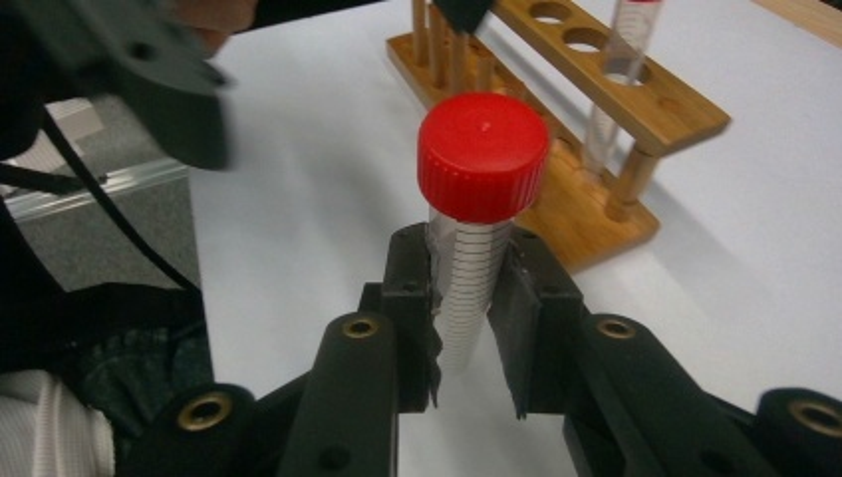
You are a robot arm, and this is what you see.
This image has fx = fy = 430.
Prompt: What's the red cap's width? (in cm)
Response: 1.6 cm

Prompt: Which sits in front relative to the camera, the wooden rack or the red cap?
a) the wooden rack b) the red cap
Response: b

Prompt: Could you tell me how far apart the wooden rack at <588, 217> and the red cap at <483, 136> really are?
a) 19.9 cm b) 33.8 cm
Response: a

